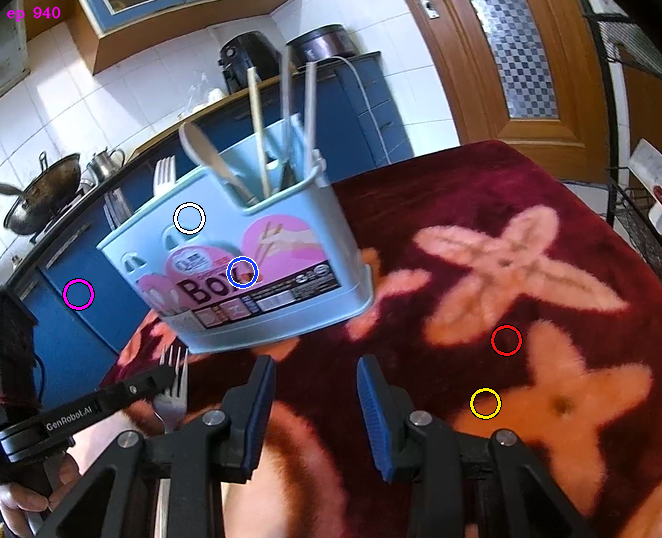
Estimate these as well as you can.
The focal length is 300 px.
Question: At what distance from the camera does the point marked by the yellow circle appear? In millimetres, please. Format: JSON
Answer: {"estimate_mm": 117}

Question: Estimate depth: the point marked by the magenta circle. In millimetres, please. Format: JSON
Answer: {"estimate_mm": 504}

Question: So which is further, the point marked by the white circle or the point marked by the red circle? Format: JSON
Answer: {"estimate": "point marked by the white circle"}

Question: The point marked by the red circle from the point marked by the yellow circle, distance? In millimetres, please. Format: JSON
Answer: {"estimate_mm": 42}

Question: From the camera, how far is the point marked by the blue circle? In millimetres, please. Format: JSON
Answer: {"estimate_mm": 193}

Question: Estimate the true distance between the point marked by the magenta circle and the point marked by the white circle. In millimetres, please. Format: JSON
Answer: {"estimate_mm": 610}

